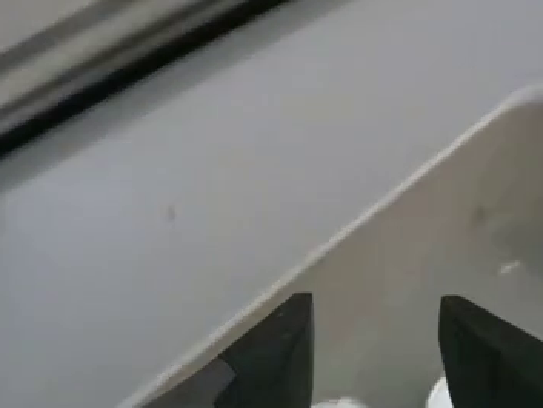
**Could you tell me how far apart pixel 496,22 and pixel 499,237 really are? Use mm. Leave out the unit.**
115

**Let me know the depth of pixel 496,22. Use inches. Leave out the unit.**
9.6

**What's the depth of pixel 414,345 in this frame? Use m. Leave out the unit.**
0.195

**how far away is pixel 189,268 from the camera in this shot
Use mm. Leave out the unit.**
234

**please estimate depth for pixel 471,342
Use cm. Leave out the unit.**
8.2

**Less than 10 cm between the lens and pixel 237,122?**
nope

